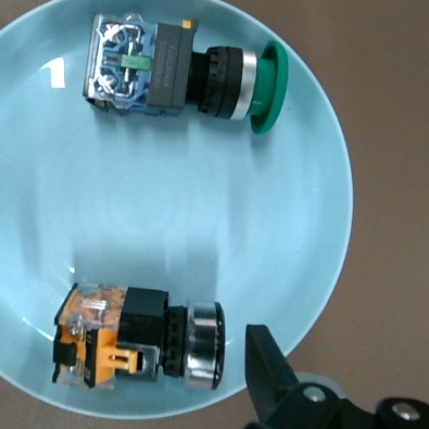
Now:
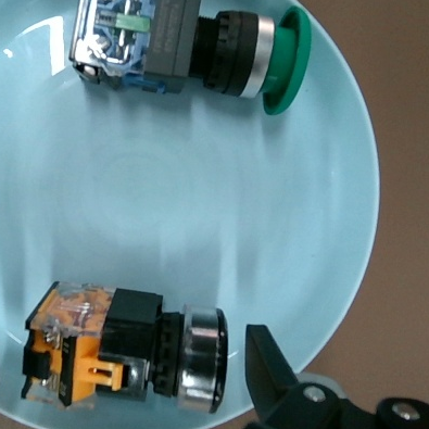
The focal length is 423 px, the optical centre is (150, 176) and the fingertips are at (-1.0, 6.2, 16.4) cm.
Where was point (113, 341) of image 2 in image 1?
[128, 332]
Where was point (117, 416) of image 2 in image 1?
[133, 395]
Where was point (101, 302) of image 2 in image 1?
[116, 299]
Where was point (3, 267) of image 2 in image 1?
[30, 271]
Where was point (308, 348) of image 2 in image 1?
[297, 332]
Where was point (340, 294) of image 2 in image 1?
[322, 284]
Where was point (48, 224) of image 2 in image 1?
[67, 233]
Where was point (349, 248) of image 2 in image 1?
[328, 245]
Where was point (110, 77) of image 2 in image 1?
[117, 109]
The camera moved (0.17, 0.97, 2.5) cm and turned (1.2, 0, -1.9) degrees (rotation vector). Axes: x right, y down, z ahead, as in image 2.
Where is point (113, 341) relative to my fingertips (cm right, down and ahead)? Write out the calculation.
Same point in image 1: (128, 332)
Lens distortion: small
Corrected for the turn = (128, 332) rotated by (-1.2, 0, 1.9) degrees = (122, 341)
Disparity in x = 122 - 113 = 9 px, too small to triangulate
Depth by eye ~ 14.0 cm
Right of the camera = (x - centre x) * depth / focal length = (113 - 150) * 14.0 / 423 = -1.2 cm
Down from the camera = (y - centre y) * depth / focal length = (341 - 176) * 14.0 / 423 = 5.5 cm
Offset = (right, down, depth) - fingertips = (-1.2, 5.5, 14.0) - (-1.0, 6.2, 16.4) = (-0.2, -0.7, -2.4) cm
Between the fingers? yes
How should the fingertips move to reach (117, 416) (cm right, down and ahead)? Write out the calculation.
Same point in image 1: (133, 395)
Lens distortion: small
Corrected for the turn = (133, 395) rotated by (-1.2, 0, 1.9) degrees = (125, 406)
Disparity in y = 406 - 416 = -10 px
Pixels from centre = 406 - 176 = 230 px
Depth = (focal length * move down - pixels from centre * move ahead) / disparity = (423 * 0.97 - 230 * 2.5) / (-10) = (410.31 - 575) / (-10) = -164.69 / (-10) = 16.5 cm
Right of the camera = (x - centre x) * depth / focal length = (117 - 150) * 16.5 / 423 = -1.3 cm
Down from the camera = (y - centre y) * depth / focal length = (416 - 176) * 16.5 / 423 = 9.4 cm
Offset = (right, down, depth) - fingertips = (-1.3, 9.4, 16.5) - (-1.0, 6.2, 16.4) = (-0.3, 3.2, 0.1) cm
Between the fingers? no
